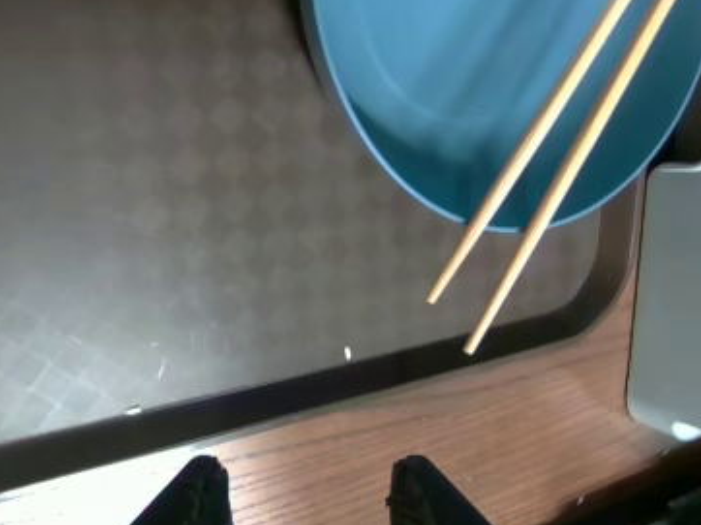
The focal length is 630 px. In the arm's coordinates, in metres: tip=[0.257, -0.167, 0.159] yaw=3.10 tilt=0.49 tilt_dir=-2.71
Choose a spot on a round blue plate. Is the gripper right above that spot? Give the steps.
Round blue plate: at (450, 24)
Going straight down, the gripper lands at: (113, 259)
Offset right in the picture ~ 0.147 m
Offset up in the picture ~ 0.094 m
Picture right, in the arm's axes = (cos(yaw), sin(yaw)) = (cos(3.10), sin(3.10)) = (-0.999, 0.042)
Picture up, in the arm's axes = (-sin(yaw), cos(yaw)) = (-0.042, -0.999)
Move = offset right * picture right + offset up * picture up = 0.147 * (-0.999, 0.042) + 0.094 * (-0.042, -0.999) = (-0.151, -0.088) m
Goal = tip + move = (0.257, -0.167) + (-0.151, -0.088) = (0.106, -0.255) m
Length of the move = sqrt((-0.151)**2 + (-0.088)**2) = 0.175 m
Lined up (within 0.02 m)? 0.175 >= 0.02, so no
